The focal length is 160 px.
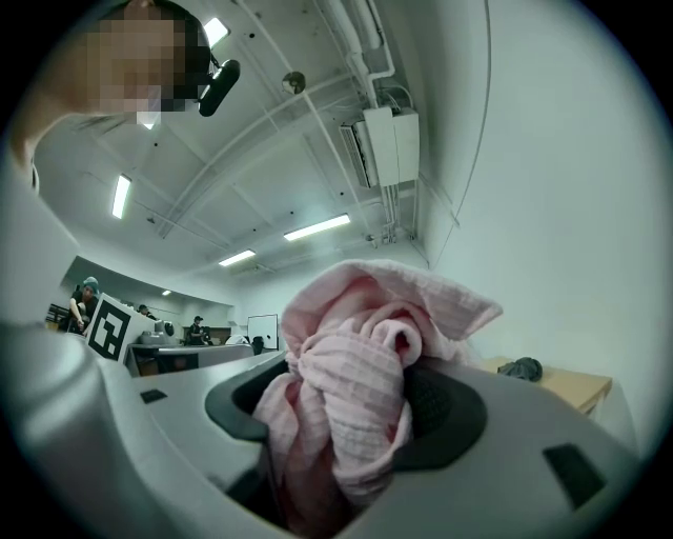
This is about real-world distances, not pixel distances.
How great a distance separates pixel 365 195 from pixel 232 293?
16.324 feet

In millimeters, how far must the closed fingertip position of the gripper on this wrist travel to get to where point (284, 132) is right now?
2449

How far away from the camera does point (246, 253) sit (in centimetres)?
313.8

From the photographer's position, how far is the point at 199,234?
2964 mm

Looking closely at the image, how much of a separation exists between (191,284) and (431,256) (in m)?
5.978

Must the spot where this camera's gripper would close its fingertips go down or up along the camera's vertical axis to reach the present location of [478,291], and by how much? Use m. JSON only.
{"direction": "down", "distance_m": 0.128}

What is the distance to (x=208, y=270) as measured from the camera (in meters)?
4.054

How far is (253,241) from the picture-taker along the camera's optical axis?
3.480 m

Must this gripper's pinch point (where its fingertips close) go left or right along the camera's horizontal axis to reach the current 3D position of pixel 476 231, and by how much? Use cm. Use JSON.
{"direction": "right", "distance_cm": 123.5}

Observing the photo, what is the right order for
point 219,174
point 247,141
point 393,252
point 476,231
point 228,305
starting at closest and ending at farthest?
1. point 476,231
2. point 247,141
3. point 219,174
4. point 393,252
5. point 228,305

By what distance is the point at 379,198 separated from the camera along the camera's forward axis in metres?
2.545

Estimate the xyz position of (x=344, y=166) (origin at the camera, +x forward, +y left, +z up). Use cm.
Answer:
(218.1, -7.6, 162.9)

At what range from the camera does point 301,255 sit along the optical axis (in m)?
3.899

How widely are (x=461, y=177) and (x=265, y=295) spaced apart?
4888 mm

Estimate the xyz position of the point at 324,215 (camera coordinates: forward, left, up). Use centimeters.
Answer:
(309.8, 30.4, 116.3)

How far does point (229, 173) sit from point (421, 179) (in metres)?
2.818

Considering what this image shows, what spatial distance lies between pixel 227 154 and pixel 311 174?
1.330m

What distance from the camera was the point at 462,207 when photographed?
1287 millimetres

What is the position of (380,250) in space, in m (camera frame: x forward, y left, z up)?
(3.669, -0.961, 0.539)

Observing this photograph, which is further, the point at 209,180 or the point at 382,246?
the point at 382,246

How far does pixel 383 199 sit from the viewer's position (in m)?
2.487

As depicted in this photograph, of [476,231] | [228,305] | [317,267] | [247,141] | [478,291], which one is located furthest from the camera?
[228,305]

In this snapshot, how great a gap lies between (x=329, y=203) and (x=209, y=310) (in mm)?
6171

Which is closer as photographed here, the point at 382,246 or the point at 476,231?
the point at 476,231

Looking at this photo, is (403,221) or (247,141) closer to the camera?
(247,141)

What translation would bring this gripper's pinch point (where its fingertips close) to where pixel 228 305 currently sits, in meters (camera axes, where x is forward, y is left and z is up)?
(4.654, 3.788, -1.076)

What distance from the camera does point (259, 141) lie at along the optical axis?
1658 millimetres
